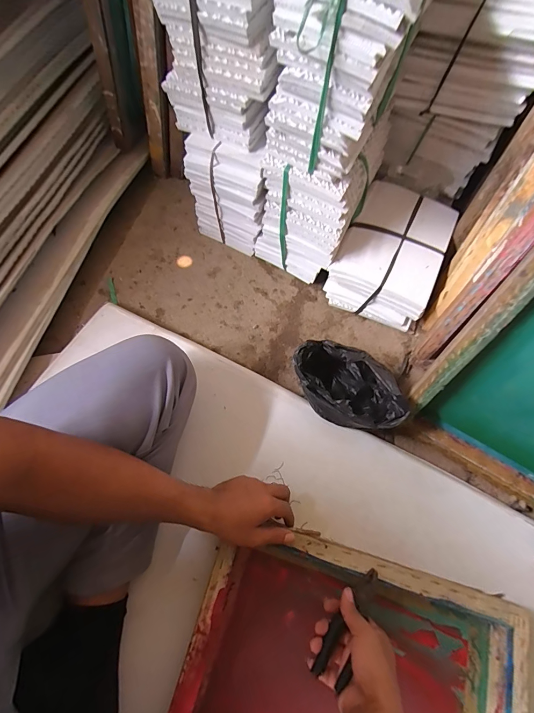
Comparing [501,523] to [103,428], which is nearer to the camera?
[103,428]

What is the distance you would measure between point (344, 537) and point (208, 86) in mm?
730

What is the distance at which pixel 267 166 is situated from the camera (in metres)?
0.553

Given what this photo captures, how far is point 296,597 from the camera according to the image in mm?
498

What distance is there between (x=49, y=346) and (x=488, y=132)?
3.043ft

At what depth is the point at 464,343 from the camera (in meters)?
0.463

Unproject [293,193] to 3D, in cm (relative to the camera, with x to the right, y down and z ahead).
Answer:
(4.5, -28.1, 57.0)

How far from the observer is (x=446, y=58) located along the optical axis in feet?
1.807

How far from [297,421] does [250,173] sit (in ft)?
1.448

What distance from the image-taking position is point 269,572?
51.2 cm

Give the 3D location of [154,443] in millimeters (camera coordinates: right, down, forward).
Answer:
(-159, 123, 466)

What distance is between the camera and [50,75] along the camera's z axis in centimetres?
65.4

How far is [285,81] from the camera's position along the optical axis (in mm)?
435

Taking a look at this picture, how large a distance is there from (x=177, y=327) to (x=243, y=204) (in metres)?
0.277

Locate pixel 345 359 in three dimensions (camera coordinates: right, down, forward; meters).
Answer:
(0.140, 0.005, 0.588)

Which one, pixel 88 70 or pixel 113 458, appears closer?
pixel 113 458

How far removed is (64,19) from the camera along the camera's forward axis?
623mm

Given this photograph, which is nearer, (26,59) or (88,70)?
(26,59)

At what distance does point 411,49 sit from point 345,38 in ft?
0.881

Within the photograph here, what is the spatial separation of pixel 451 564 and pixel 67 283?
0.865 m

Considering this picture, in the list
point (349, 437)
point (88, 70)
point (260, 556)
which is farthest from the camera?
point (88, 70)

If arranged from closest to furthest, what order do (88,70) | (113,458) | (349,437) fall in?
(113,458) < (349,437) < (88,70)

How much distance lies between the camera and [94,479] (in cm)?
37.2
